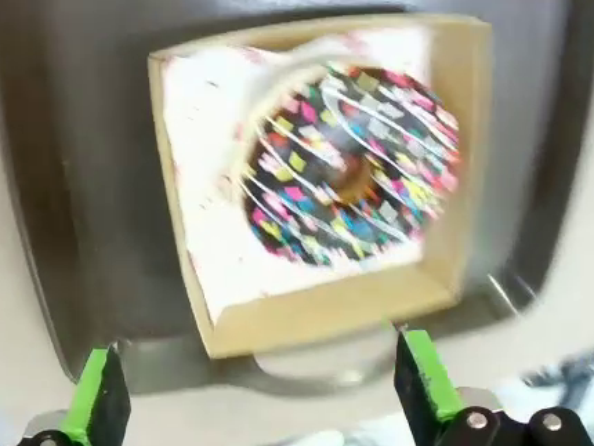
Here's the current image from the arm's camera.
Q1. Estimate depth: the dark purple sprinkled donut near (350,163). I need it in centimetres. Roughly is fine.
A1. 19 cm

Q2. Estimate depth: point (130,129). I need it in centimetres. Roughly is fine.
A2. 21 cm

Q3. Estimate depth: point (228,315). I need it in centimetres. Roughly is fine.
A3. 24 cm

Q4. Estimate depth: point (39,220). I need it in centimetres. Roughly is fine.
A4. 20 cm

